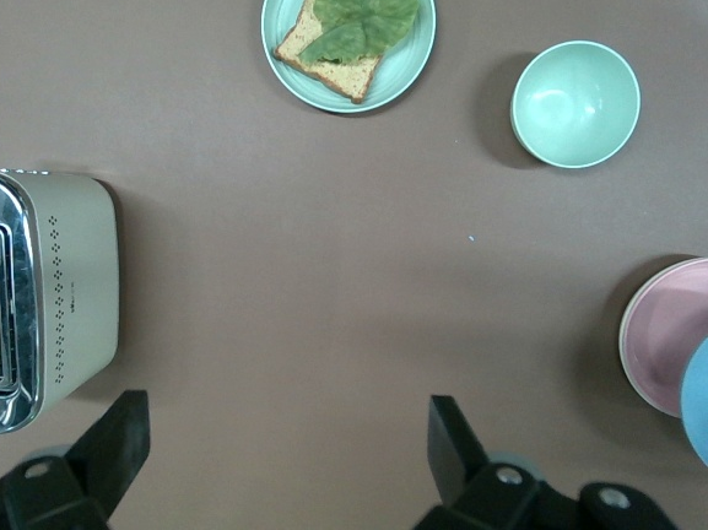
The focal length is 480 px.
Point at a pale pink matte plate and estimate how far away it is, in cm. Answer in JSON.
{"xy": [665, 318], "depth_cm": 56.0}
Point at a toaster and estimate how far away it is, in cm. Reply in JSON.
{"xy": [22, 254], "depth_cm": 42.9}
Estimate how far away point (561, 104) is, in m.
0.547
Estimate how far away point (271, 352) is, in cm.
60.5
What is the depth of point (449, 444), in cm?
12.5
